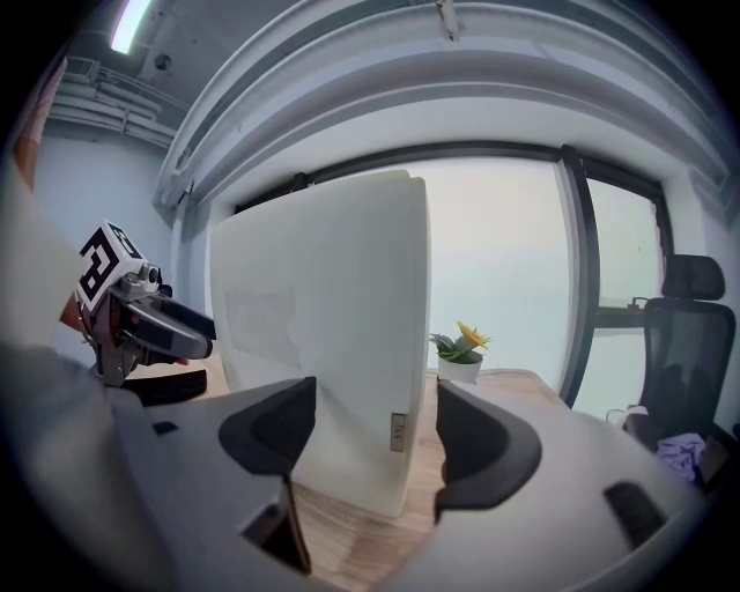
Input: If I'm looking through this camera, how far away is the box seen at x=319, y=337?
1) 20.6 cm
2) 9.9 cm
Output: 2
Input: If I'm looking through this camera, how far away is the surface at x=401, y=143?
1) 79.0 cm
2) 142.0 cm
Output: 1
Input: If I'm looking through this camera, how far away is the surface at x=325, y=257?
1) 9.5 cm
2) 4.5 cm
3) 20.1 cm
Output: 1
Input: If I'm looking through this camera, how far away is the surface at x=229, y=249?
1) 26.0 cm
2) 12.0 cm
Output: 2
